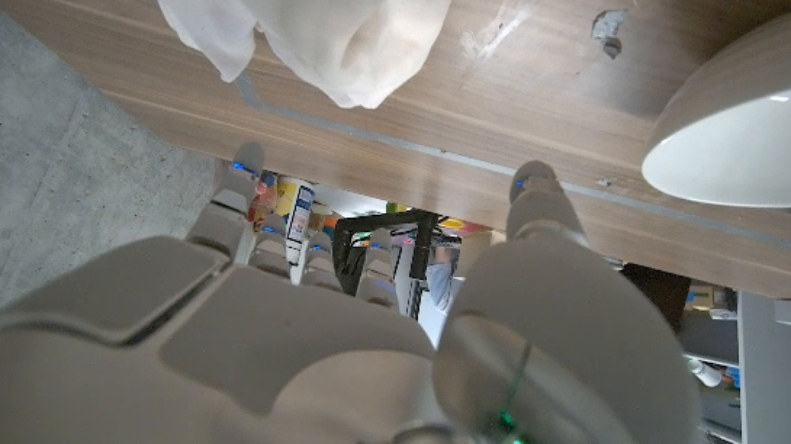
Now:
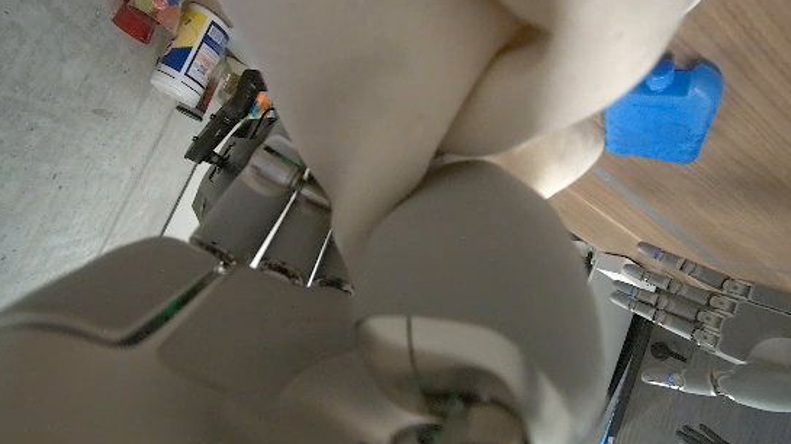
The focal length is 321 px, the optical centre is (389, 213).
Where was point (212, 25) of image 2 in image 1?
[301, 189]
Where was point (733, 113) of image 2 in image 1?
out of view
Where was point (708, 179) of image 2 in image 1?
out of view
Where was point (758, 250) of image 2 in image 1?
out of view
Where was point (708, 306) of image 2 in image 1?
out of view
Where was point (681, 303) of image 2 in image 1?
out of view
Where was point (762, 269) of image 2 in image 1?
out of view
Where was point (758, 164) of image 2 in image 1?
out of view
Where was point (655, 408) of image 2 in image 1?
out of view
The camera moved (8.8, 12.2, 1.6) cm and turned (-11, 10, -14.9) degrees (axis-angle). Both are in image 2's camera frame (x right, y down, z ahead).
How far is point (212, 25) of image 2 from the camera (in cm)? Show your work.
Match in image 1: (301, 189)
Lens distortion: small, but non-square pixels can throw off triangulation
Depth by eye ≈ 78.8 cm
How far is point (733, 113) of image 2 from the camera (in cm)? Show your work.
Match in image 1: out of view, so can't triangulate
Depth by eye ≈ 29.6 cm
